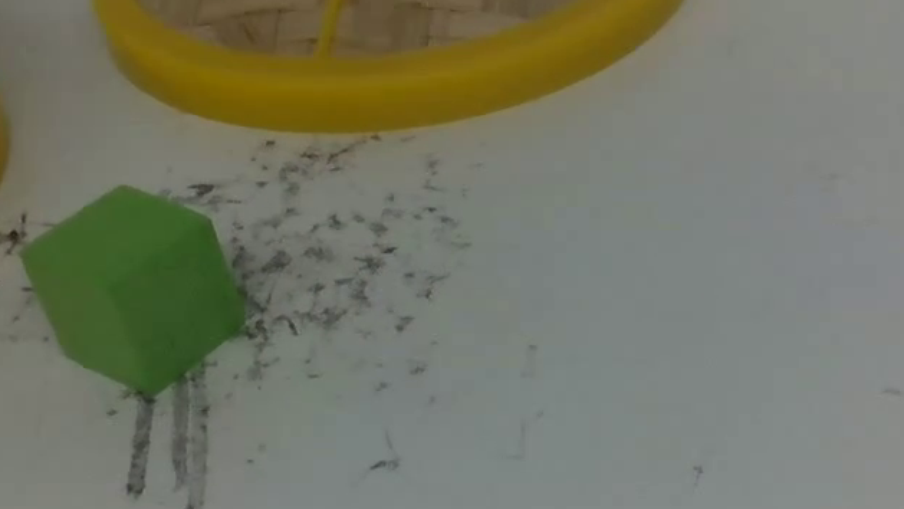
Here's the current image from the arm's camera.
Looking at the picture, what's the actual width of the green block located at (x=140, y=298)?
5.0 cm

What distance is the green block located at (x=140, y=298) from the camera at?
It's about 31.1 cm away.

